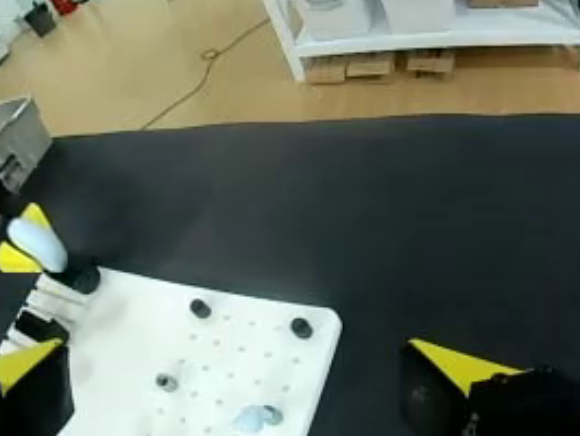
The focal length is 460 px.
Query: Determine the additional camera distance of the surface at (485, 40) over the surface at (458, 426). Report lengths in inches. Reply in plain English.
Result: Approximately 52.0 inches.
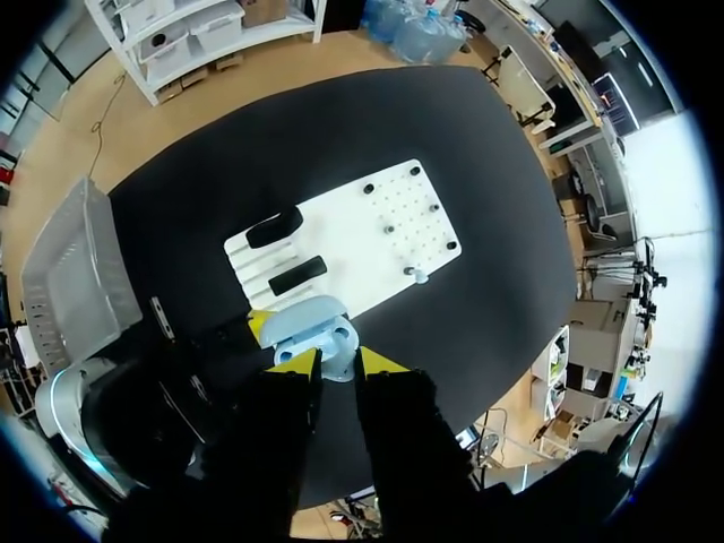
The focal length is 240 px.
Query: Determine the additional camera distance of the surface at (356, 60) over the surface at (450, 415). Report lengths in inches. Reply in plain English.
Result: Approximately 31.0 inches.
